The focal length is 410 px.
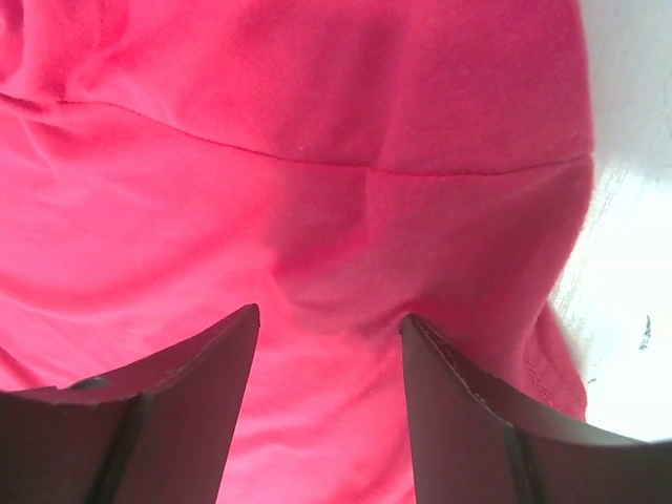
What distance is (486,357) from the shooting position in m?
0.167

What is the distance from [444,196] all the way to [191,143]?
0.112 metres

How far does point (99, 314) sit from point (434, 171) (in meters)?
0.214

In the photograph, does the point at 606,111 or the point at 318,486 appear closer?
the point at 606,111

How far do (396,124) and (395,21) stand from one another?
1.30 inches

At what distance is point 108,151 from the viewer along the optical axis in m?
0.190

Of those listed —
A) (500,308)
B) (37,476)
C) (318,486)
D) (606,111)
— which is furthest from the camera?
(318,486)

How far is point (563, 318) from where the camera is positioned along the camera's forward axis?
6.28 inches

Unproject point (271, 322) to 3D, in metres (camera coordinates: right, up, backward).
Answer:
(-0.036, -0.030, -0.199)

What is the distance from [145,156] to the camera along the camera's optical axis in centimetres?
18.8

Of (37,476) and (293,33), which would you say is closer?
(37,476)

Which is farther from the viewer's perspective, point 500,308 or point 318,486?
point 318,486

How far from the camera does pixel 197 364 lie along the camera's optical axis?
0.101m

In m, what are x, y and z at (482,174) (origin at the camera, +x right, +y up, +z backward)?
(0.049, 0.031, -0.147)

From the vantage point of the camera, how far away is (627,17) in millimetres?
106

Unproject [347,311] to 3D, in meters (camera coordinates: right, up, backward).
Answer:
(0.001, -0.022, -0.185)

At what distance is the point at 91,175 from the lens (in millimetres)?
199

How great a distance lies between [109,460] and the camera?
0.068 metres

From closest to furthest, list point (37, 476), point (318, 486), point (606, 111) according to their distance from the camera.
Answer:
1. point (37, 476)
2. point (606, 111)
3. point (318, 486)

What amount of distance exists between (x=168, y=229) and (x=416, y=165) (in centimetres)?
12.8

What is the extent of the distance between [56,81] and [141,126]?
4.5 cm

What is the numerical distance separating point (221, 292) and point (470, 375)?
13.9cm

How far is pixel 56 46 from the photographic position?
170 millimetres
